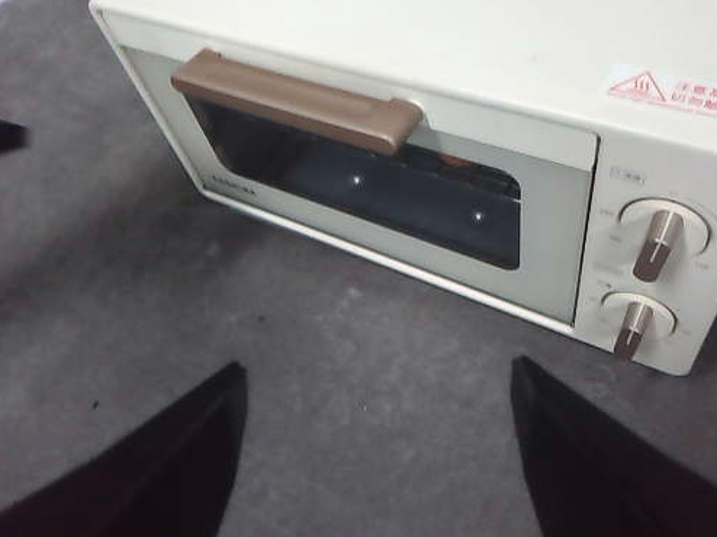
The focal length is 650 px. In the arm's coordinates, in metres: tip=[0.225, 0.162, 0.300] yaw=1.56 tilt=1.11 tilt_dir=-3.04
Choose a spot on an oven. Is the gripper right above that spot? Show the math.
Oven: at (482, 68)
Where the gripper would land: below the image
Gap right in the image ≈ 0.031 m
Gap up in the image ≈ 0.181 m
Image right, in the arm's axes = (cos(yaw), sin(yaw)) = (cos(1.56), sin(1.56)) = (0.011, 1.000)
Image up, in the arm's axes = (-sin(yaw), cos(yaw)) = (-1.000, 0.011)
Move = gap right × image right + gap up × image up = 0.031 × (0.011, 1.000) + 0.181 × (-1.000, 0.011) = (-0.181, 0.033) m
Goal = tip + move = (0.225, 0.162) + (-0.181, 0.033) = (0.044, 0.195) m
Length of the move = √((-0.181)² + 0.033²) = 0.184 m
Lined up (within 0.02 m)? 0.184 ≥ 0.02, so no
